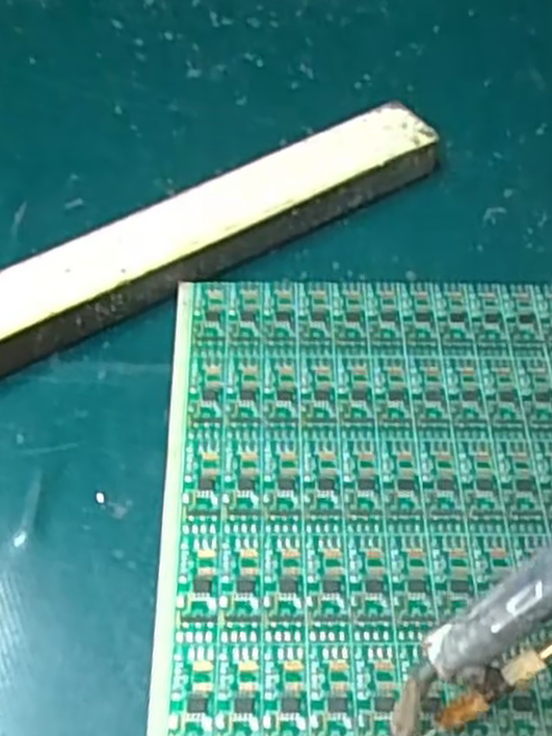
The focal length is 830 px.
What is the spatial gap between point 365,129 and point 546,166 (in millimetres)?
79

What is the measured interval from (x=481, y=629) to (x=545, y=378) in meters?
0.119

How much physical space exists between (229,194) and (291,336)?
62mm

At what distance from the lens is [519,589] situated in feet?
0.585

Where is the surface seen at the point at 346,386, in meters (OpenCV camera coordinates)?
(0.023, 0.006, 0.272)

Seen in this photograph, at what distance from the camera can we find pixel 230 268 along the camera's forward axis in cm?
30.6

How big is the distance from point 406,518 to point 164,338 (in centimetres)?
10.5

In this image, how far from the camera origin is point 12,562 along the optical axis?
0.775 feet

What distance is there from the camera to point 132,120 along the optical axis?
1.187 ft

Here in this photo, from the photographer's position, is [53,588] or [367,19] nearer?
[53,588]

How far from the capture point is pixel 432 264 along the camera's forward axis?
31.3 cm

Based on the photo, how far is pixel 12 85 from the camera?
0.371 meters

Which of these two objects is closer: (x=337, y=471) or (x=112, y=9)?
(x=337, y=471)

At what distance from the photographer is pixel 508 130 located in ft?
1.194

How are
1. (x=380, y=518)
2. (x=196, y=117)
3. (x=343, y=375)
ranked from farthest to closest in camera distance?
(x=196, y=117) > (x=343, y=375) > (x=380, y=518)

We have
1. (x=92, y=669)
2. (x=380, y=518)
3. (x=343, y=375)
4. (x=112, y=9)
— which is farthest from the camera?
(x=112, y=9)

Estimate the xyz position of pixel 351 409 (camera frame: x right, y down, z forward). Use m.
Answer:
(0.024, 0.013, 0.267)

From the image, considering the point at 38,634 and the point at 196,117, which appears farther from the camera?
the point at 196,117

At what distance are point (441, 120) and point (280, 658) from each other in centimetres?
24.5

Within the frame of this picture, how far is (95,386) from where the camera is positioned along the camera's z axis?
0.276 m

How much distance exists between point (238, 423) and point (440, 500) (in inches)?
2.64

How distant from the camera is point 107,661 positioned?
0.220 meters

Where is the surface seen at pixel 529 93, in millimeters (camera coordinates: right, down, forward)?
(113, -122, 378)
